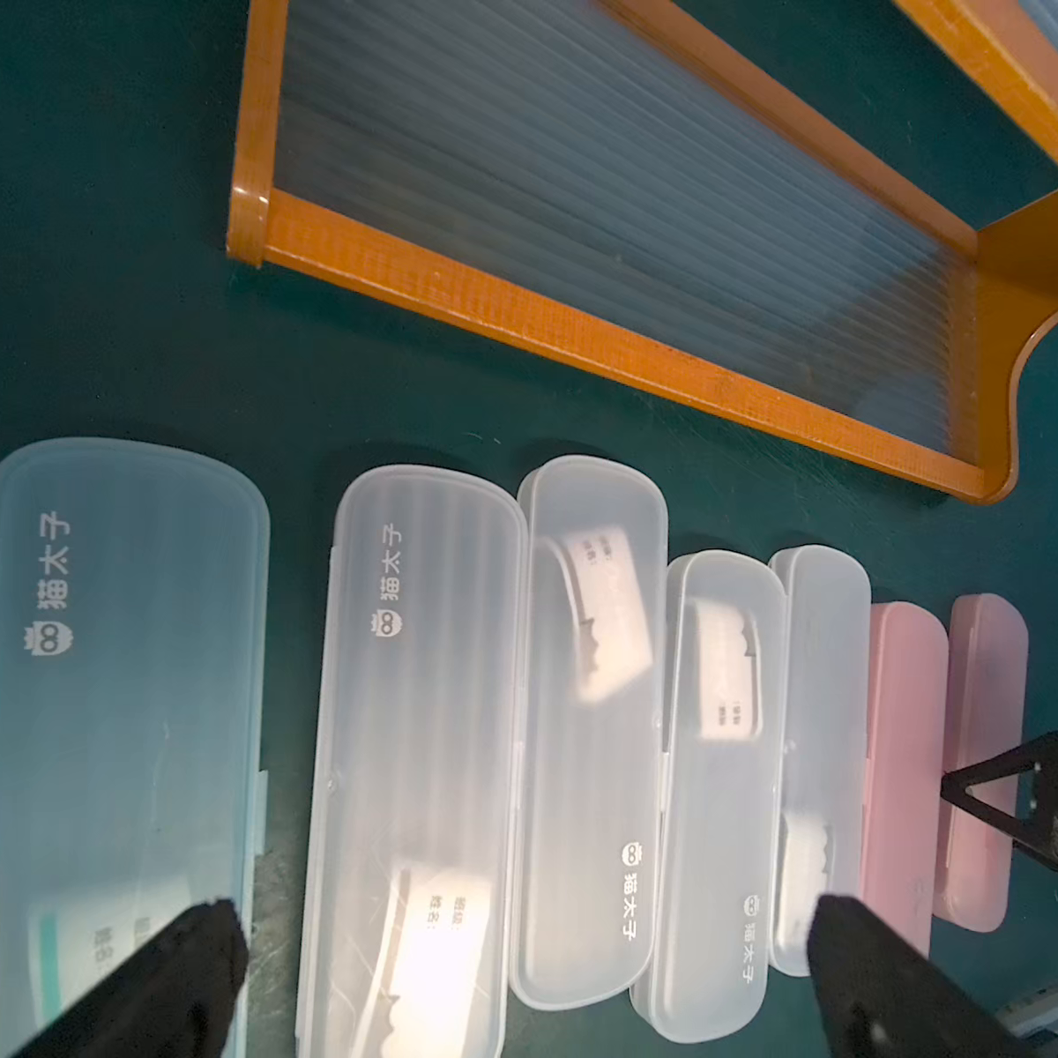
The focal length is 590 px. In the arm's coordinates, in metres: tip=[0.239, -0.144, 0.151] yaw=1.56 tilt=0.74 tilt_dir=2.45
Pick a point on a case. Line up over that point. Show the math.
Case: at (588, 809)
Where the gripper would land: (350, 746)
Error right in the picture ≈ 0.099 m
Error up in the picture ≈ -0.036 m
Picture right, in the arm's axes = (cos(yaw), sin(yaw)) = (cos(1.56), sin(1.56)) = (0.011, 1.000)
Picture up, in the arm's axes = (-sin(yaw), cos(yaw)) = (-1.000, 0.011)
Move = error right × picture right + error up × picture up = 0.099 × (0.011, 1.000) + (-0.036) × (-1.000, 0.011) = (0.037, 0.099) m
New position = tip + move = (0.239, -0.144) + (0.037, 0.099) = (0.276, -0.045) m
Distance to move = √(0.037² + 0.099²) = 0.106 m
Already lined up (within 0.02 m)? 0.106 ≥ 0.02, so no
